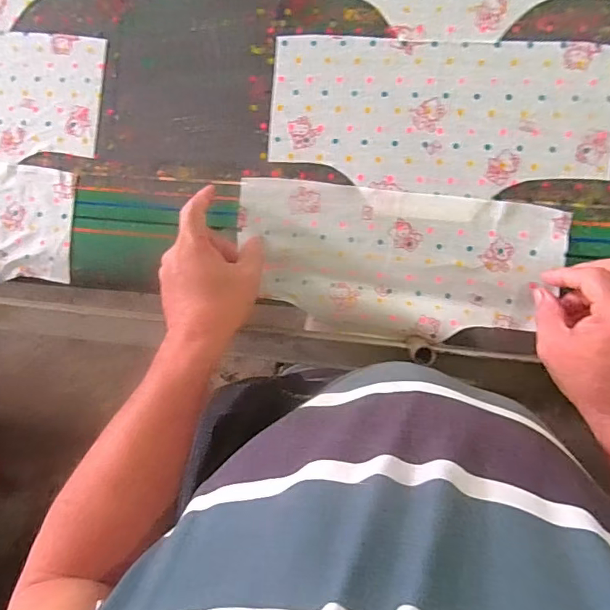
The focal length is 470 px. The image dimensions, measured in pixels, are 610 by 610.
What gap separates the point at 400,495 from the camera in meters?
0.268

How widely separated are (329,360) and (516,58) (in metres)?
0.342

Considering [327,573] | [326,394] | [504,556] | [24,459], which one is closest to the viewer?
[327,573]

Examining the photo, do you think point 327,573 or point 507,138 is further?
point 507,138

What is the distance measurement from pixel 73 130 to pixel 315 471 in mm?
442

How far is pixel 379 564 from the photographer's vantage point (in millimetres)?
227

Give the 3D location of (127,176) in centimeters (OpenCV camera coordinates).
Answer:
(-19.6, -14.0, 49.1)

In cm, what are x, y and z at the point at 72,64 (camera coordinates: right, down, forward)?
(-25.5, -26.2, 48.3)

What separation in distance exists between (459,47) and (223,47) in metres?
0.234

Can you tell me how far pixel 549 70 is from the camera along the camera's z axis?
1.563 feet

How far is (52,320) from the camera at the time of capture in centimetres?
51.1

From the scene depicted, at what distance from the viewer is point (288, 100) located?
1.583 feet

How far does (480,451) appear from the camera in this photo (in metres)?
0.316

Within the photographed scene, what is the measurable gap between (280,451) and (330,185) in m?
0.279

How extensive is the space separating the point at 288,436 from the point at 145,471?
5.17 inches

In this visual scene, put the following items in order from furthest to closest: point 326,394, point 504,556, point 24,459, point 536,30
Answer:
point 24,459, point 536,30, point 326,394, point 504,556

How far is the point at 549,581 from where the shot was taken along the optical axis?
0.801ft

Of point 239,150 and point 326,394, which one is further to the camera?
point 239,150

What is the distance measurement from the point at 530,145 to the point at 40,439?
1610mm

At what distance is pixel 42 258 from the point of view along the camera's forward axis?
0.503 metres

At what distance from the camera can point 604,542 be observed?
27.3cm

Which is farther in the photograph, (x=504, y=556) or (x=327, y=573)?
(x=504, y=556)

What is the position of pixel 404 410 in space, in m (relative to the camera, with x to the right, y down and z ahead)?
(0.068, 0.075, 0.344)
